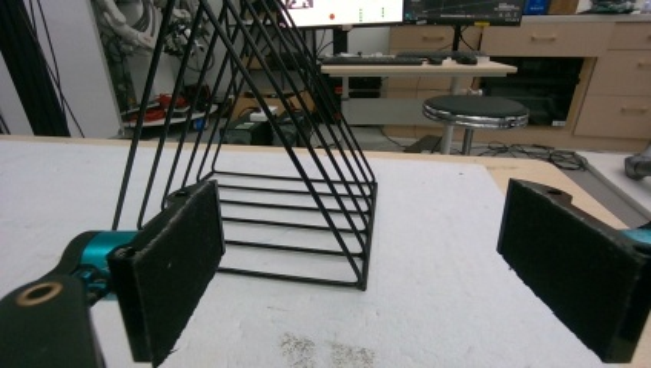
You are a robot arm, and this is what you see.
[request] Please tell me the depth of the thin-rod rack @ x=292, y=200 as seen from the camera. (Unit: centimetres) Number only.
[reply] 32.9
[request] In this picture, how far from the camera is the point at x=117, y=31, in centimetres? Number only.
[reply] 233.1
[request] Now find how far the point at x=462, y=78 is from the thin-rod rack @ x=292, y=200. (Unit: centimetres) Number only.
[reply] 225.4
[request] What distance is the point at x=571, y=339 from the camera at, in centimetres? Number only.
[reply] 18.0
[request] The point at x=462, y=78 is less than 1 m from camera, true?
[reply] No.
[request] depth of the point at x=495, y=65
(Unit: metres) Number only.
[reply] 1.410
